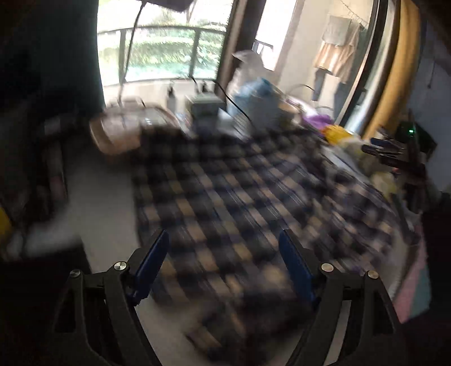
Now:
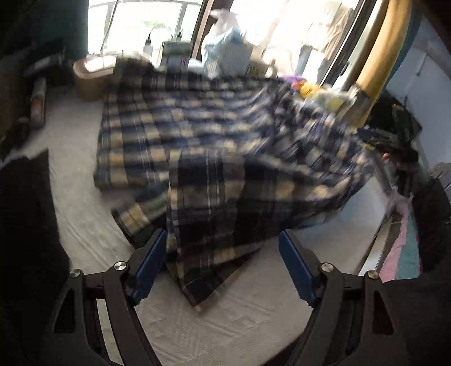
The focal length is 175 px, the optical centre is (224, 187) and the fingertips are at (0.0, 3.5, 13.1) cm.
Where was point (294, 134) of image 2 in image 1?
[329, 207]
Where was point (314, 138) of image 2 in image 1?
[347, 211]
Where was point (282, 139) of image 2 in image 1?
[319, 220]
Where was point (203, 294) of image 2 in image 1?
out of view
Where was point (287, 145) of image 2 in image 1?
[324, 226]
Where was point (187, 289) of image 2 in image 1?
out of view
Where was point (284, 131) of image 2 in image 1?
[320, 207]
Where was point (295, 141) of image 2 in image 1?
[332, 218]
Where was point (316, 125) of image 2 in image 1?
[349, 194]
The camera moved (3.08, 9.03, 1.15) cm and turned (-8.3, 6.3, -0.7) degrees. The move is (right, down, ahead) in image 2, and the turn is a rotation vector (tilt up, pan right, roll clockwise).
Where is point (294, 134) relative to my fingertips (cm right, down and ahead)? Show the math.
In image 1: (329, 207)
Lens distortion: too large to triangulate
Depth by eye ≈ 25.9 cm
Right of the camera ≈ 11.5 cm
Down from the camera ≈ -8.6 cm
From the fingertips = (right, down, depth) - fingertips = (11.5, -8.6, 25.9) - (0.0, 3.5, 13.1) = (11.5, -12.1, 12.8) cm
Between the fingers? no
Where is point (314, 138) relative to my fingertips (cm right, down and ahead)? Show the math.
In image 1: (347, 211)
Lens distortion: too large to triangulate
Depth by eye ≈ 25.9 cm
Right of the camera ≈ 15.2 cm
Down from the camera ≈ -8.2 cm
From the fingertips = (right, down, depth) - fingertips = (15.2, -8.2, 25.9) - (0.0, 3.5, 13.1) = (15.2, -11.7, 12.8) cm
Between the fingers? no
